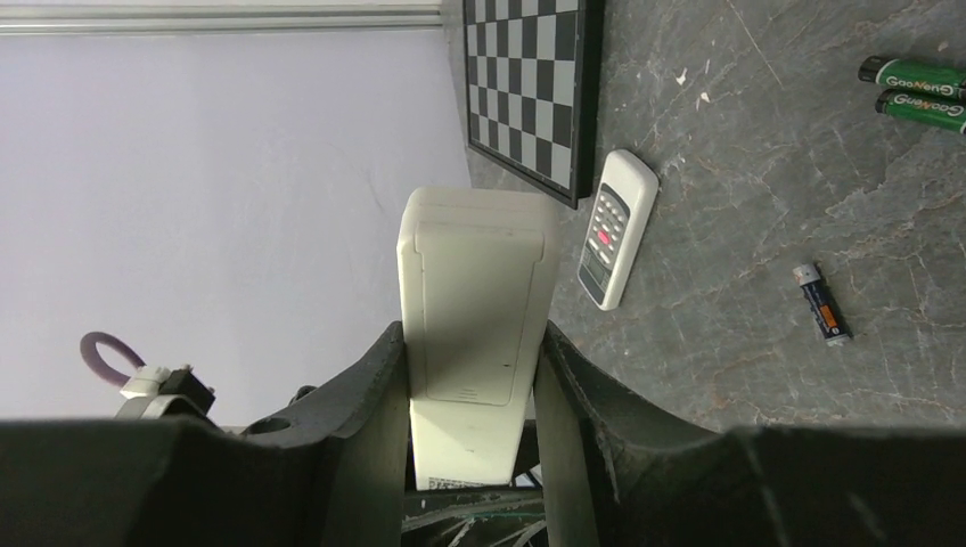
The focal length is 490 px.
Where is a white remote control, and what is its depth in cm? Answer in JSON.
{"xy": [472, 251], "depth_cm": 10.7}
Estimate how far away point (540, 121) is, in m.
0.472
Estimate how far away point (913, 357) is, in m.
0.212
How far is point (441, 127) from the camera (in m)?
0.866
